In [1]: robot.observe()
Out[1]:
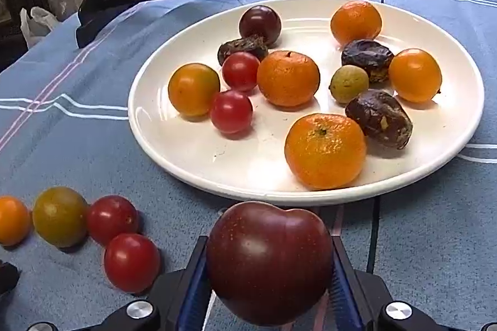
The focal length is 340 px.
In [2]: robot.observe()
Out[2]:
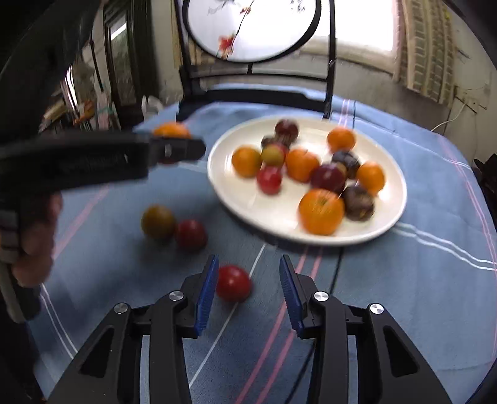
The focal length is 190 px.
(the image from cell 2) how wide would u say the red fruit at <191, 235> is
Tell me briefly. Something like 0.031 m.
